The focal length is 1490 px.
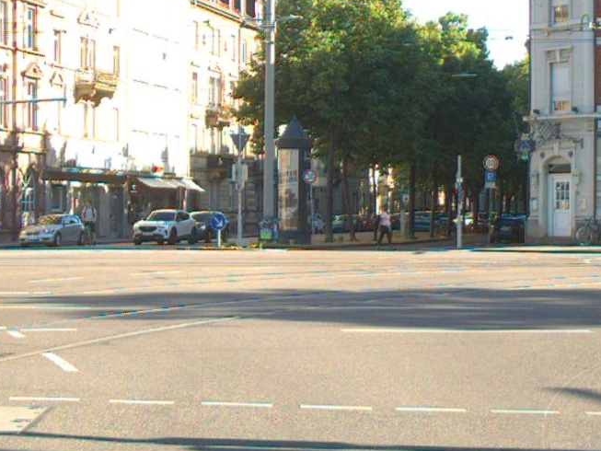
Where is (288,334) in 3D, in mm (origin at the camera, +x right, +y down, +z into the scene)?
(-134, 1119, 16057)

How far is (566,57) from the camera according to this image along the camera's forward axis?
58.7 metres

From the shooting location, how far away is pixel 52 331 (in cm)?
1589

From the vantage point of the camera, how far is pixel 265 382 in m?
12.0

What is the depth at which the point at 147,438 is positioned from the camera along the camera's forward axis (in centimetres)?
919

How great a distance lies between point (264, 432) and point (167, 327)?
23.8 feet

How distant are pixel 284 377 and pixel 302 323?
510 centimetres

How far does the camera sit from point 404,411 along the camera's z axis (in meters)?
10.7

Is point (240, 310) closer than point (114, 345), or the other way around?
point (114, 345)

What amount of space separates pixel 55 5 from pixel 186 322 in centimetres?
6210

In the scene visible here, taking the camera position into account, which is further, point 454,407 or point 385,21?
point 385,21

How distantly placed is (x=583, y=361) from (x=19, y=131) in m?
61.7

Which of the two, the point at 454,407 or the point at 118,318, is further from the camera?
the point at 118,318

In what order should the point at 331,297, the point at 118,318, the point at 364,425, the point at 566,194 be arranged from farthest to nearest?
the point at 566,194
the point at 331,297
the point at 118,318
the point at 364,425

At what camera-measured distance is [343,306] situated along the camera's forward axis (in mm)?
19874

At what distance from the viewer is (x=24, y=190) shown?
243 feet

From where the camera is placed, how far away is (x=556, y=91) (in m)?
59.4

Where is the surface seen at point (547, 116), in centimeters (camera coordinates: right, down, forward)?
(981, -415, 5919)

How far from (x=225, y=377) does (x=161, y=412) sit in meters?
2.11

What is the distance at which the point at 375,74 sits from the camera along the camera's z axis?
68483 millimetres

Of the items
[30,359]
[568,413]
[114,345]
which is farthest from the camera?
[114,345]

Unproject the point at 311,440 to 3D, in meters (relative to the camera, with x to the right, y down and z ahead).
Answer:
(0.07, 1.27, 9.23)

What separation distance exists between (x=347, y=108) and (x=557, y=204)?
14.0m
